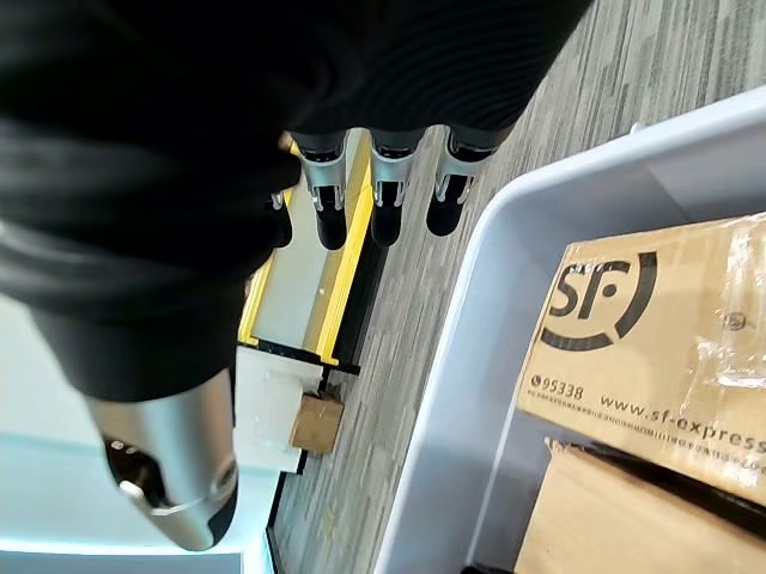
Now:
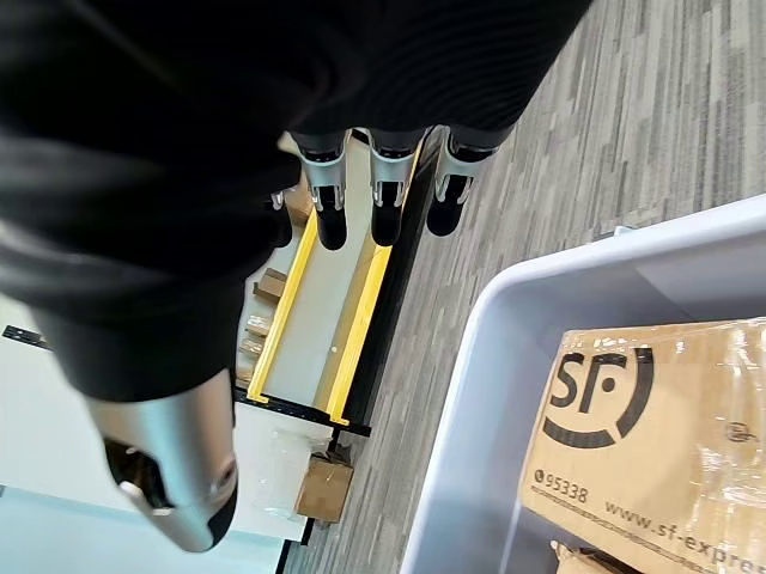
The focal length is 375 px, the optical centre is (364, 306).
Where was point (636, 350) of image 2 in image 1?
[640, 255]
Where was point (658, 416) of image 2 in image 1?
[658, 315]
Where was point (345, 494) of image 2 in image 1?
[336, 427]
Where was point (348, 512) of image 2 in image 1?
[340, 444]
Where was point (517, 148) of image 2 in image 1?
hidden
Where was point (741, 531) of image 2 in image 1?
[732, 409]
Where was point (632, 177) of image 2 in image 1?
[632, 101]
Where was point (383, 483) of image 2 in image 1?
[373, 415]
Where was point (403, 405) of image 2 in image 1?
[392, 343]
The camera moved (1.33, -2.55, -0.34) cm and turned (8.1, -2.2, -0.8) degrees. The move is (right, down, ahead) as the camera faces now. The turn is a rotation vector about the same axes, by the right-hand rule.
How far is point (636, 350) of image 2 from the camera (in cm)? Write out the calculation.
Same point in image 1: (640, 255)
Lens distortion: small
Corrected for the turn = (640, 255) rotated by (-8.1, 2.2, 0.8) degrees = (661, 312)
Disparity in y = 312 - 350 = -38 px
Pixels from centre = 312 - 306 = 6 px
Depth = (focal length * move down - pixels from centre * move ahead) / disparity = (375 * (-2.55) - 6 * (-0.34)) / (-38) = (-956.25 - (-2.04)) / (-38) = -954.21 / (-38) = 25.1 cm
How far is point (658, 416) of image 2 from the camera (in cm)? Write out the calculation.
Same point in image 1: (658, 315)
Lens distortion: small
Corrected for the turn = (658, 315) rotated by (-8.1, 2.2, 0.8) degrees = (686, 374)
Disparity in y = 374 - 416 = -42 px
Pixels from centre = 374 - 306 = 68 px
Depth = (focal length * move down - pixels from centre * move ahead) / disparity = (375 * (-2.55) - 68 * (-0.34)) / (-42) = (-956.25 - (-23.12)) / (-42) = -933.13 / (-42) = 22.2 cm
